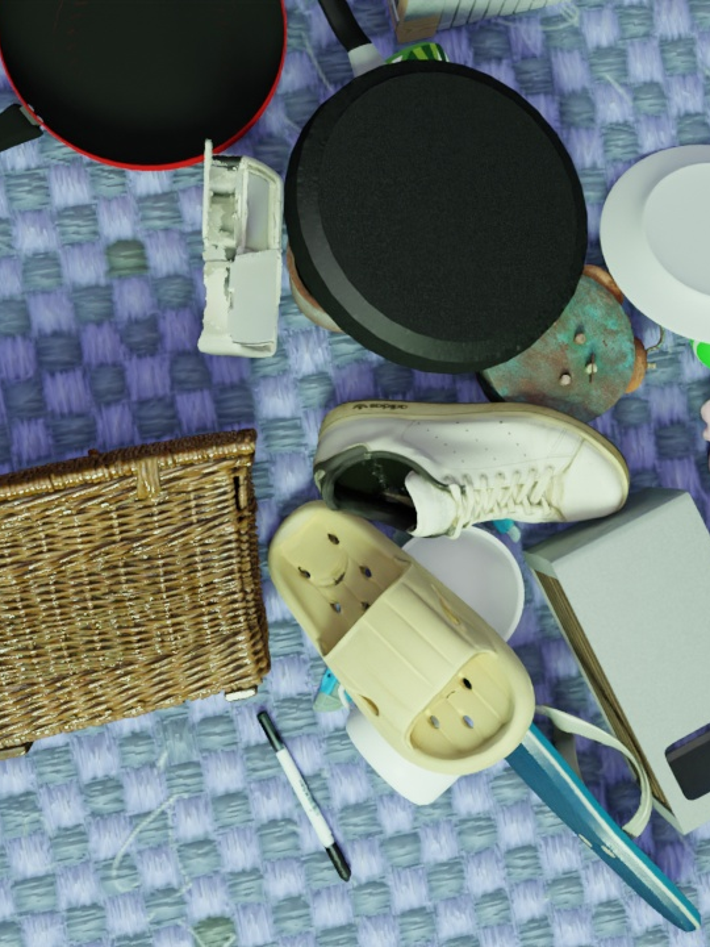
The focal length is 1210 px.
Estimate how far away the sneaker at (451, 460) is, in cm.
89.6
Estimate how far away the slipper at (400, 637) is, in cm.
86.4
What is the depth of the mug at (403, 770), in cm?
92.3
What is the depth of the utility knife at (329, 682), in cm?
95.6
